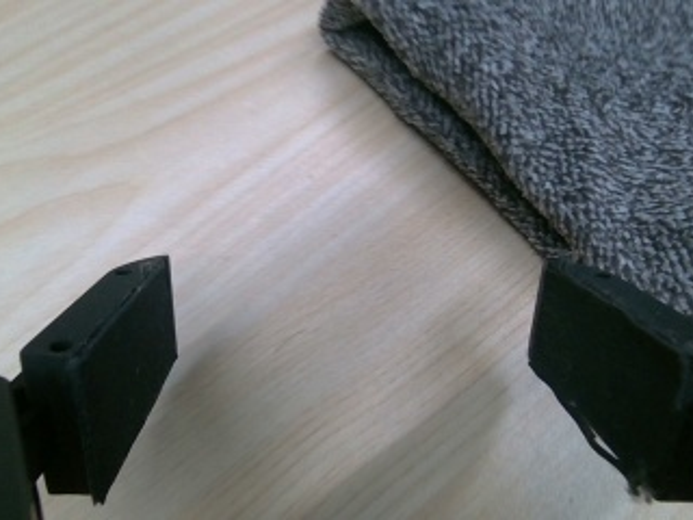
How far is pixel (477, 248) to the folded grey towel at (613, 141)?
0.042 metres.
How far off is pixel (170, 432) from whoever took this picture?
0.102 metres.
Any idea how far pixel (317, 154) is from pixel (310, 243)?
0.027 metres.
